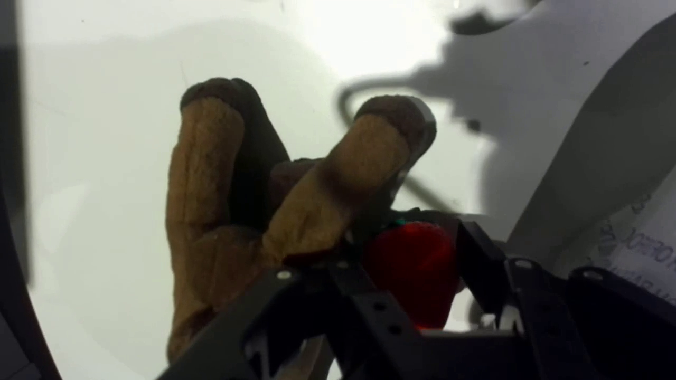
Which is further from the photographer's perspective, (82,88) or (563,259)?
(82,88)

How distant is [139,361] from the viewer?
29.1 centimetres

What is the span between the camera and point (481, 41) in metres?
0.154

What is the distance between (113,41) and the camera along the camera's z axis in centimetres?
20.3

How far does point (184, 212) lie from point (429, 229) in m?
0.098

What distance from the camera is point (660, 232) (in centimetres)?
11.4

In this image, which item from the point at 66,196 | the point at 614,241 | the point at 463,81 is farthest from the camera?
the point at 66,196

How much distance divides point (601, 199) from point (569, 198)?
0.012 m

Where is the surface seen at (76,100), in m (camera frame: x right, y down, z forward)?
(-0.151, -0.053, 0.223)

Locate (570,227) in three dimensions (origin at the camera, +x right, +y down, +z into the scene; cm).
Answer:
(10.0, 1.5, 16.7)

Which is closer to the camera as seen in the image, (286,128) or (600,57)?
(600,57)

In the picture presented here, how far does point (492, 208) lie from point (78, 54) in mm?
230

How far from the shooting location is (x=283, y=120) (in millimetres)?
190

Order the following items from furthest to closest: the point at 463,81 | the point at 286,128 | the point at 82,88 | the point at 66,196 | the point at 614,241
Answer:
the point at 66,196 > the point at 82,88 > the point at 286,128 > the point at 463,81 > the point at 614,241

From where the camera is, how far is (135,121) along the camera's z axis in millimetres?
217

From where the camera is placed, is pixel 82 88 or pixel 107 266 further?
pixel 107 266

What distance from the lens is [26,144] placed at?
247 millimetres

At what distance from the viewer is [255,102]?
0.190 metres

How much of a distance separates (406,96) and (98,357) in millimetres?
310

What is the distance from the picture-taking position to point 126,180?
9.19 inches

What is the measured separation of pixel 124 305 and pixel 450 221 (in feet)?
0.765

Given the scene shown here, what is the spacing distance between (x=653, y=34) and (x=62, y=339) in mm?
413

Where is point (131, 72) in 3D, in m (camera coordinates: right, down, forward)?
(-0.111, -0.064, 0.206)
